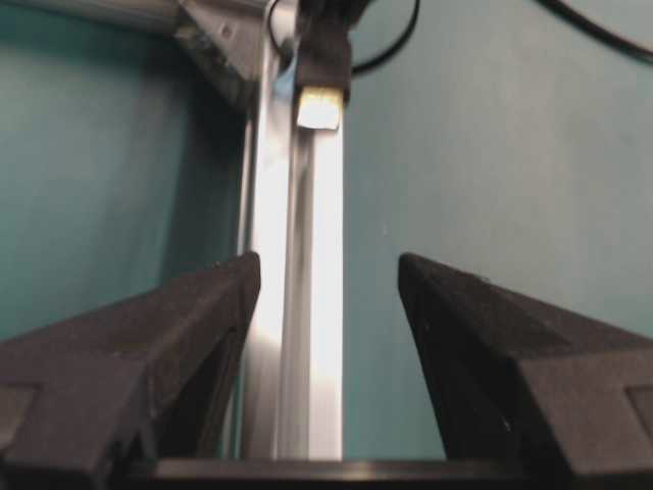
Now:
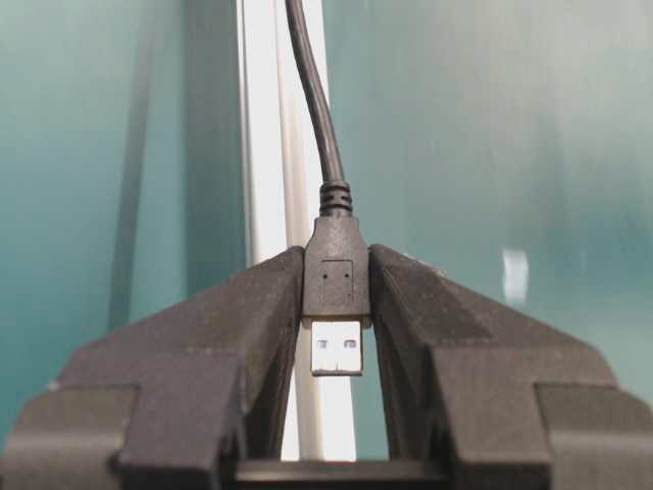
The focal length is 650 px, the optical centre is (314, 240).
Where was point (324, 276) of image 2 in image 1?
moved
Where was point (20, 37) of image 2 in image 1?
out of view
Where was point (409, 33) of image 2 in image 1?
hidden
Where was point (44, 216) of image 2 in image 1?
out of view
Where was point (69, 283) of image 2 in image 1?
out of view
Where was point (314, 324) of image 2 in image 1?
moved
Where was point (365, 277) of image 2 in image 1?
moved
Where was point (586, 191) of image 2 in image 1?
out of view
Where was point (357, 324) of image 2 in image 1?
moved
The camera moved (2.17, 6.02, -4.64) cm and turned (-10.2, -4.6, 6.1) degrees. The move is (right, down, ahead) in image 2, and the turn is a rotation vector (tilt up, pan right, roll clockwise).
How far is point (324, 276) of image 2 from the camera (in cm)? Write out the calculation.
Same point in image 1: it moved, so can't triangulate
Depth by eye: about 13.4 cm
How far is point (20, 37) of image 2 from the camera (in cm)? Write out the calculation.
Same point in image 1: out of view, so can't triangulate
Depth by eye: about 24.7 cm
